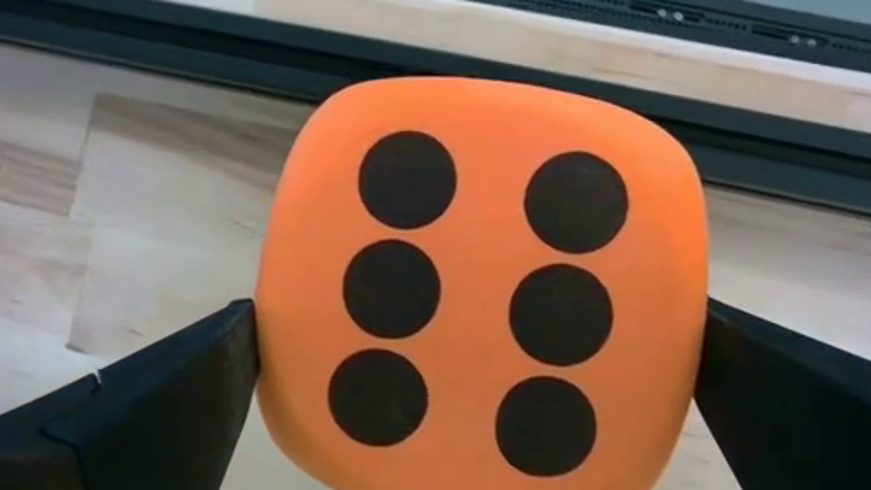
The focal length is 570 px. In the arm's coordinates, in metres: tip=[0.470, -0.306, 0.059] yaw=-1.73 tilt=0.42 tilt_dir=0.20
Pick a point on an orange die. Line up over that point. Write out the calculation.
Orange die: pixel (480, 290)
Going straight down, the gripper lands at: (481, 334)
Offset right in the image: about 0.000 m
Offset up in the image: about 0.010 m
Image right, in the arm's axes = (cos(yaw), sin(yaw)) = (cos(-1.73), sin(-1.73)) = (-0.159, -0.987)
Image up, in the arm's axes = (-sin(yaw), cos(yaw)) = (0.987, -0.159)
Move = offset right * image right + offset up * image up = 0.000 * (-0.159, -0.987) + 0.010 * (0.987, -0.159) = (0.010, -0.002) m
Target = tip + move = (0.470, -0.306) + (0.010, -0.002) = (0.480, -0.308) m
Length of the move = sqrt(0.010^2 + (-0.002)^2) = 0.010 m
Lined up already (within 0.02 m)? 0.010 < 0.02, so yes
